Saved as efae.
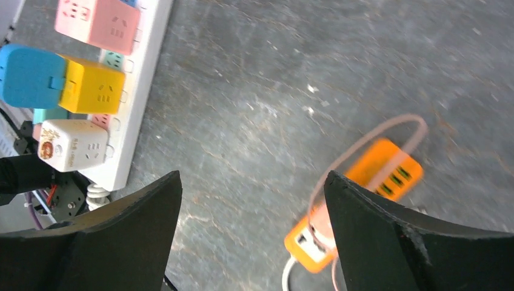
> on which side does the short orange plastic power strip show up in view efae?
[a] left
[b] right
b
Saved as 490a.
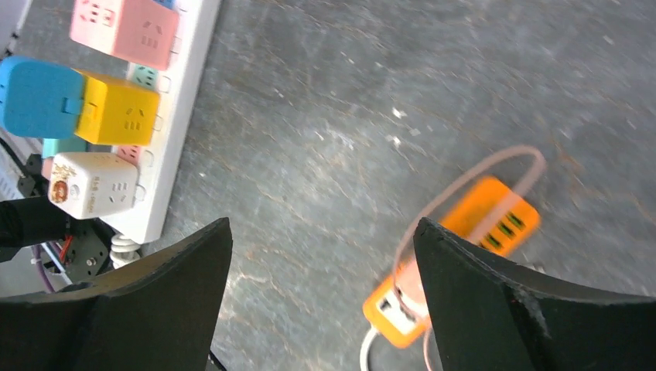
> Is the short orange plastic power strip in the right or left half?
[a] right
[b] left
a
